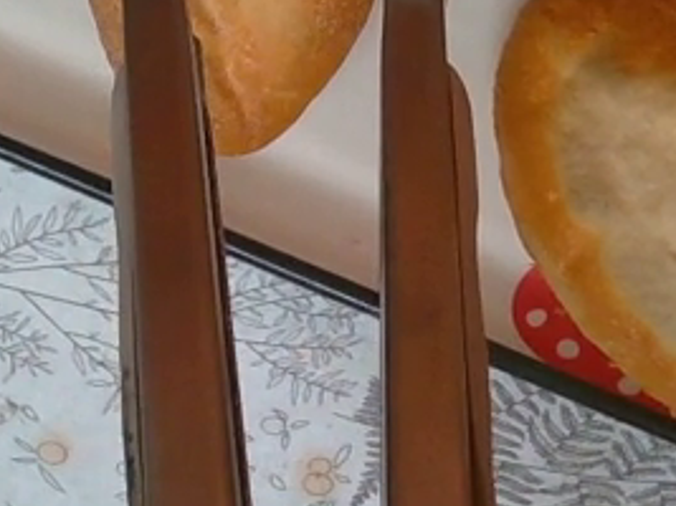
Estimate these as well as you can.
Operator: What's the distance to pixel (203, 234) from the camera position? Round it. Say it as you would aloud.
Robot: nine centimetres
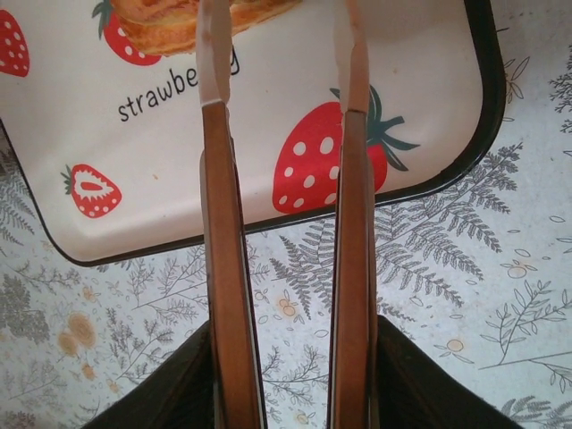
Operator: What's the distance to pixel (340, 120) from the camera position? Round it. Say it as you would aloud.
Robot: nineteen centimetres
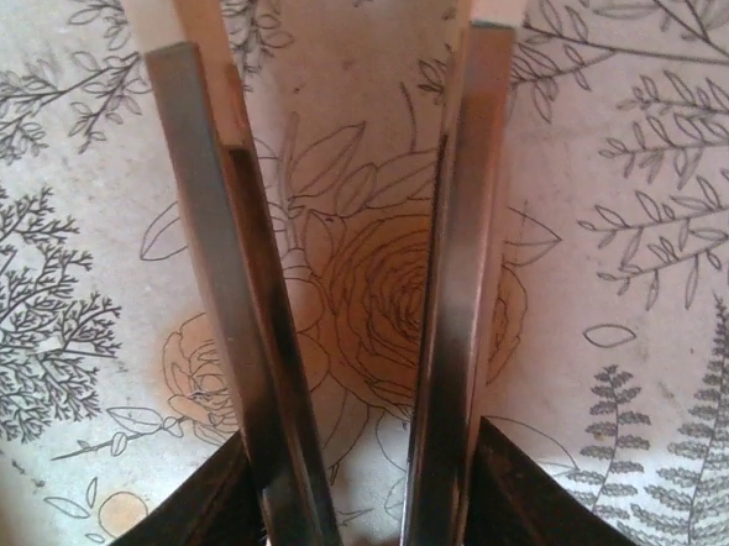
Operator: What's the distance to pixel (645, 167) from the camera position? Round it. Say it as you would aloud.
Robot: nine centimetres
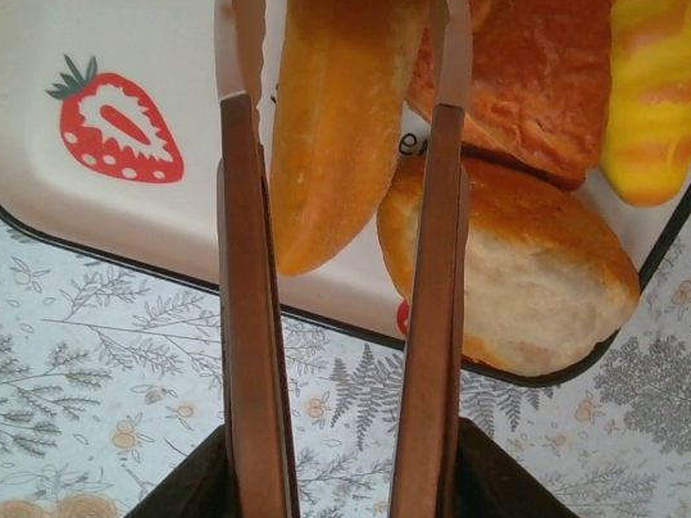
Operator: What's the distance to pixel (312, 437) from the camera position? Round it. Say it as you would aloud.
Robot: thirty-one centimetres
